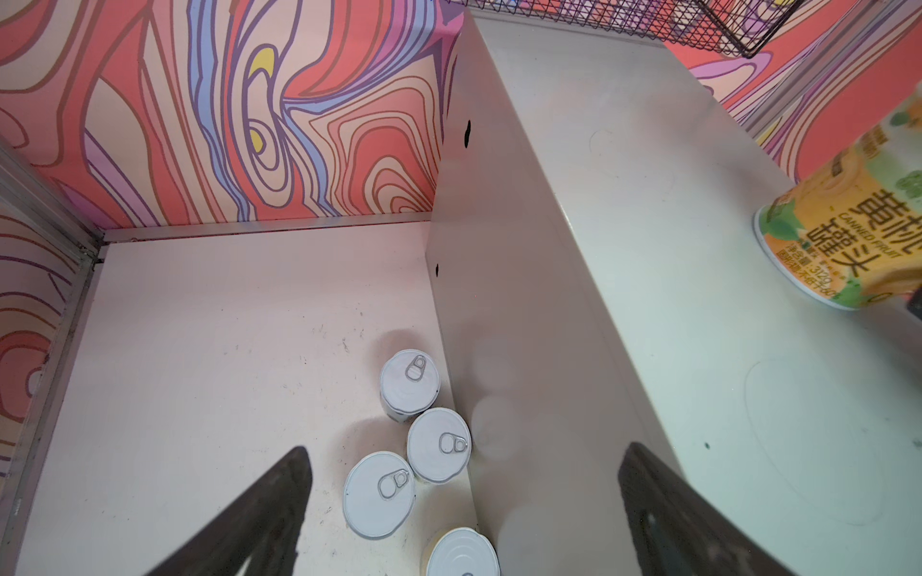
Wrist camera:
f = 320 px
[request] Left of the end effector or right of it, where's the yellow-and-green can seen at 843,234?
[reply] For the yellow-and-green can seen at 843,234, it's right.
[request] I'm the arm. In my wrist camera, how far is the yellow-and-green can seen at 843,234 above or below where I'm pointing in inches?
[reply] You need 1.4 in up.
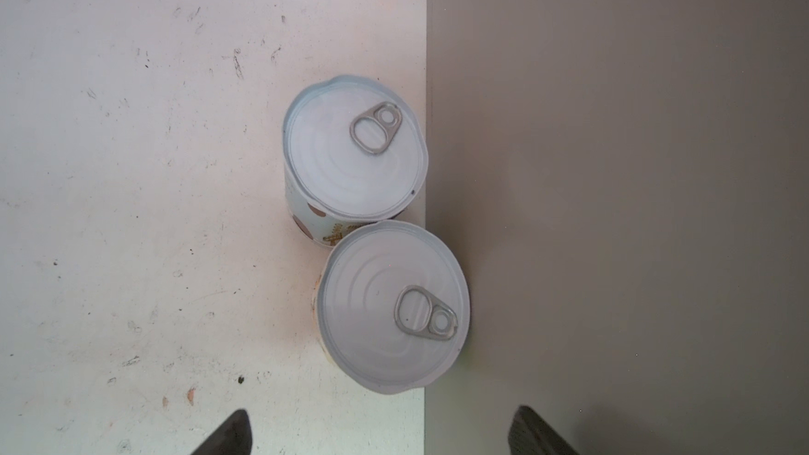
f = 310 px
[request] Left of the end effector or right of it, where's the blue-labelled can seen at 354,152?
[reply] For the blue-labelled can seen at 354,152, it's left.
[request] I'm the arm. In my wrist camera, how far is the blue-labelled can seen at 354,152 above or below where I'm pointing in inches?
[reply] You need 2.3 in up.
